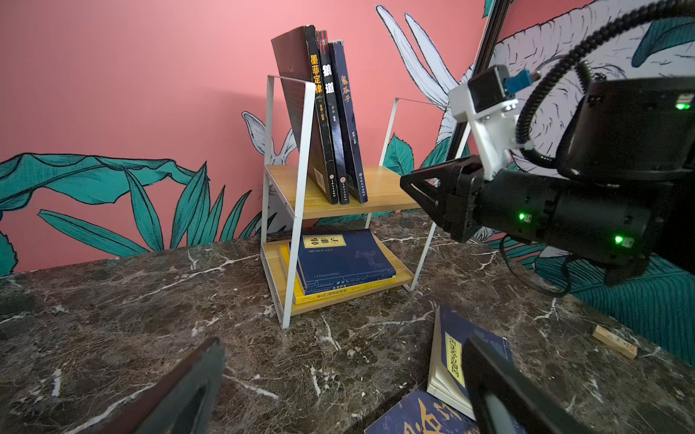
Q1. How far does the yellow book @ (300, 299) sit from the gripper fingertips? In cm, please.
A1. Something like 34.1 centimeters.

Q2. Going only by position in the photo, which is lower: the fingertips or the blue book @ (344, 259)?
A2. In the photo, the fingertips appear lower than the blue book @ (344, 259).

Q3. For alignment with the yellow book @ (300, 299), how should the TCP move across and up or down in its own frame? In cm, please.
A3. Go 6.4 centimeters left and 22.6 centimeters down.

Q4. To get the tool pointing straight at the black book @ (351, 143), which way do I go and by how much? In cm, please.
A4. Jog 1.9 centimeters right and 1.4 centimeters up.

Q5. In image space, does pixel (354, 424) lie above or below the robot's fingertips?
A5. In the frame, pixel (354, 424) is below the robot's fingertips.

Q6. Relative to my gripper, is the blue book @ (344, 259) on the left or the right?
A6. Going by the photo, right.

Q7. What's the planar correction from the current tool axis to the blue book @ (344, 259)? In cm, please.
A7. Shift 1.2 centimeters right and 21.3 centimeters down.

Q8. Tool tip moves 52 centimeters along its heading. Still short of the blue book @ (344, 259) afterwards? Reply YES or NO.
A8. NO

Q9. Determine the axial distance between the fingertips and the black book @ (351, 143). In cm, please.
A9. Roughly 27.2 centimeters.

